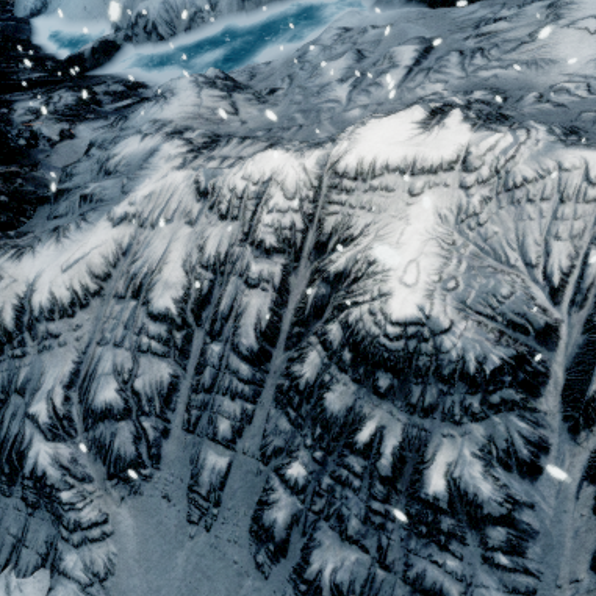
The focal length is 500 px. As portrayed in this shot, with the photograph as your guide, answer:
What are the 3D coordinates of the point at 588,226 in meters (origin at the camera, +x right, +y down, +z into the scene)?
(1.56, -0.37, 2.98)

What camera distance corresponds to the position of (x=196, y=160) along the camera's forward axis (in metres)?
4.62

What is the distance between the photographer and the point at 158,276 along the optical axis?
3.99m

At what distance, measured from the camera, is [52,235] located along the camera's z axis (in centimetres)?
479

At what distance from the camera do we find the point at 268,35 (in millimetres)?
8818

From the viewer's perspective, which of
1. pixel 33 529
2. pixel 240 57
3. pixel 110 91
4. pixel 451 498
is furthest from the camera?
pixel 240 57

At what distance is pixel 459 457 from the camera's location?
8.77ft

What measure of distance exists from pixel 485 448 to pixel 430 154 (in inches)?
70.9

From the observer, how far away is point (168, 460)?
367 cm

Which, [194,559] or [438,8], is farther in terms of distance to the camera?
[438,8]

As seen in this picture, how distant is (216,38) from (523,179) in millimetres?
7586

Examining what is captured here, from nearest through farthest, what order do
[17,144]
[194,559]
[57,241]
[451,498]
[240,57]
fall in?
1. [451,498]
2. [194,559]
3. [57,241]
4. [17,144]
5. [240,57]

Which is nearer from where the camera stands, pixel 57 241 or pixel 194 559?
pixel 194 559

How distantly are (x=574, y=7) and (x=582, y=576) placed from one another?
490 cm

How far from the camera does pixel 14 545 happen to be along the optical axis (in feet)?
12.7

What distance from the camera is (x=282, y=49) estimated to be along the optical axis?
26.5ft

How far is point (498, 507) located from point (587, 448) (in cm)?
54

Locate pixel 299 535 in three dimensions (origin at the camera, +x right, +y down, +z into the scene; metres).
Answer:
(0.01, 1.53, 3.06)

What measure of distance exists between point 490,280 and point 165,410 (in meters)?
2.43

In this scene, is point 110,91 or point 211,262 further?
point 110,91

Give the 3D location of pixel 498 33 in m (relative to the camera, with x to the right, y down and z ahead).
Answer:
(1.95, -2.58, 5.61)

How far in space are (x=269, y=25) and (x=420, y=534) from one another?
858cm

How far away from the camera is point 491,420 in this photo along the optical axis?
2715mm
